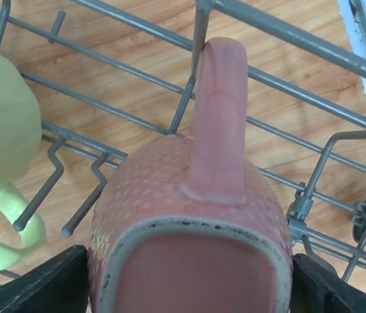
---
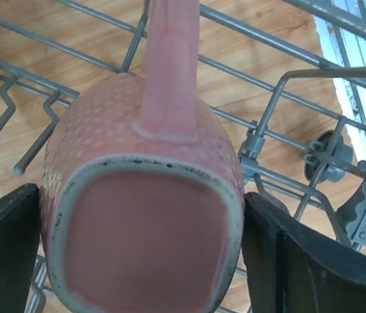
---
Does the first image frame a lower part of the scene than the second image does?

No

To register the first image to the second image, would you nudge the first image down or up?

Up

